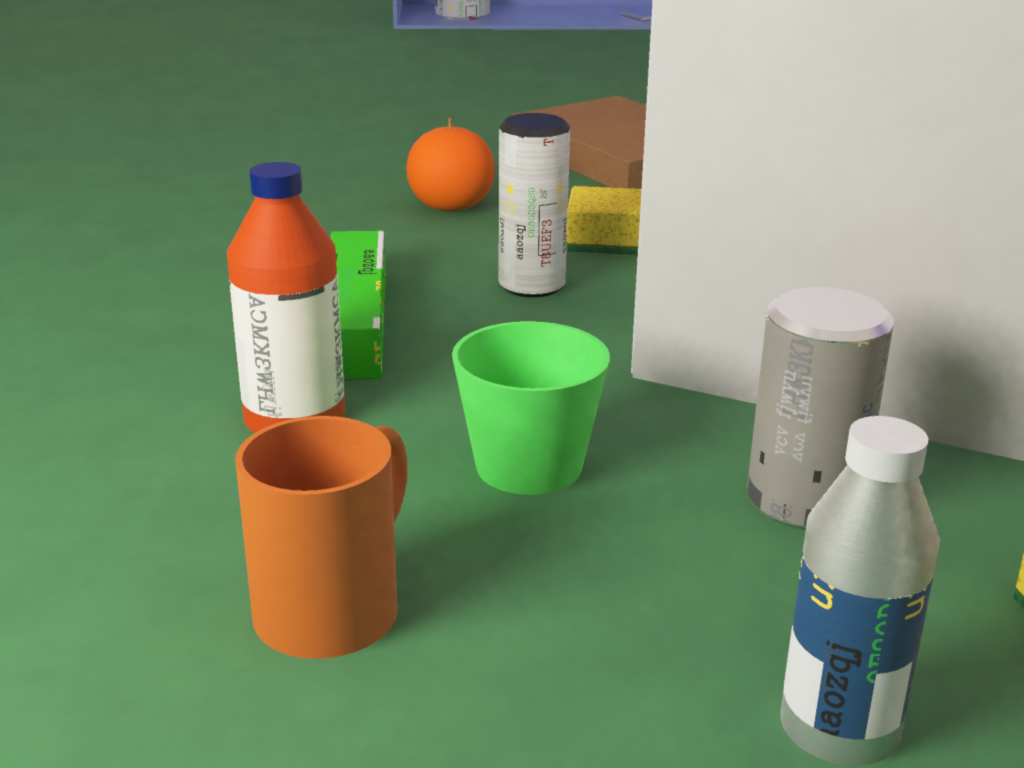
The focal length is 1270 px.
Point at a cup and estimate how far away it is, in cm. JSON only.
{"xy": [530, 420], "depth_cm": 70.1}
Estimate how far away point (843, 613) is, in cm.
51.2
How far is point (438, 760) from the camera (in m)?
0.545
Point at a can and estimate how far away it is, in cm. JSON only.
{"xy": [533, 203], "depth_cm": 95.0}
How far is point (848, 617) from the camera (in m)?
0.512
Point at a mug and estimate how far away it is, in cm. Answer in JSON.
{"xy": [321, 535], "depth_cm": 57.3}
